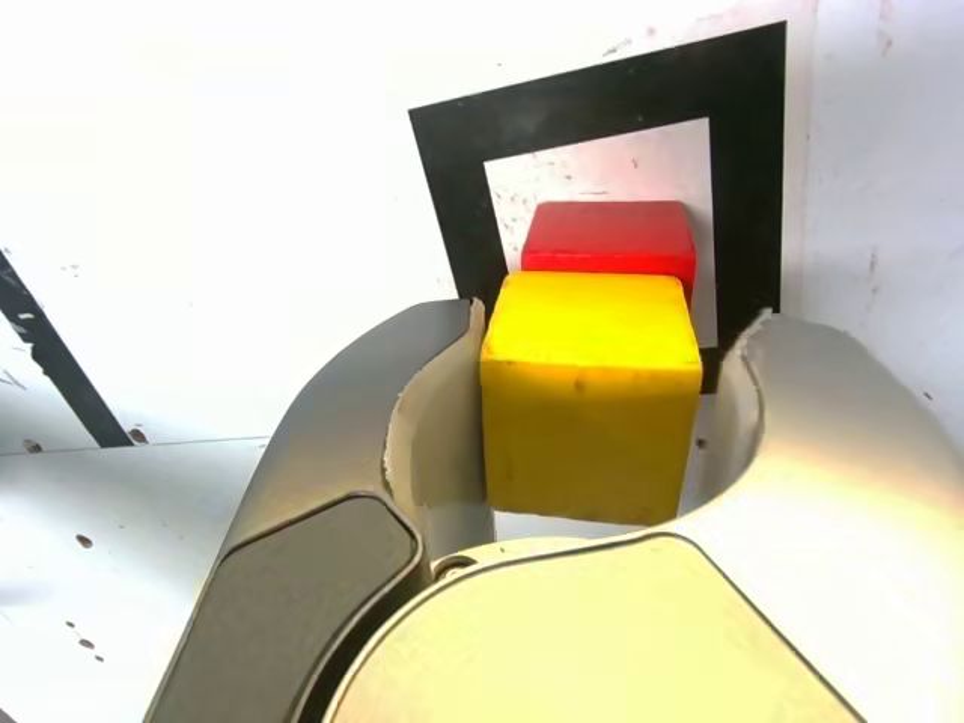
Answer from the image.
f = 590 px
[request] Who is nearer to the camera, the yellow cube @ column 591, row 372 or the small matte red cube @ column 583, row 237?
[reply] The yellow cube
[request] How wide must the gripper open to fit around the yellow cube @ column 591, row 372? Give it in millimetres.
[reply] 40 millimetres
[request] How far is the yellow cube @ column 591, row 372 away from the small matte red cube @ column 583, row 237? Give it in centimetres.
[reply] 5 centimetres
